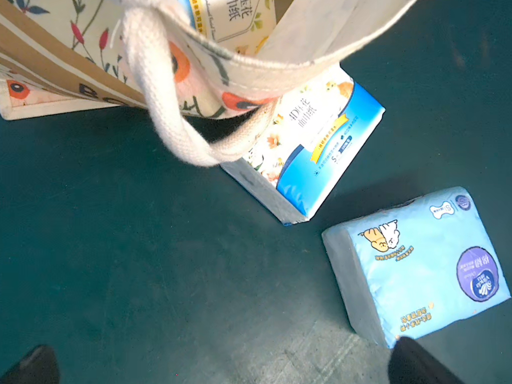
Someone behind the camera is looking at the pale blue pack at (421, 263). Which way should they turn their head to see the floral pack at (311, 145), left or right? Left.
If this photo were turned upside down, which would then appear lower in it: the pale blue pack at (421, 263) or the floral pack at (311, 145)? The floral pack.
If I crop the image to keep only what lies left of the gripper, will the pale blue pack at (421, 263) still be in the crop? No.
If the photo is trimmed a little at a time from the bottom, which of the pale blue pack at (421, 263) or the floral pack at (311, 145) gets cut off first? The pale blue pack.
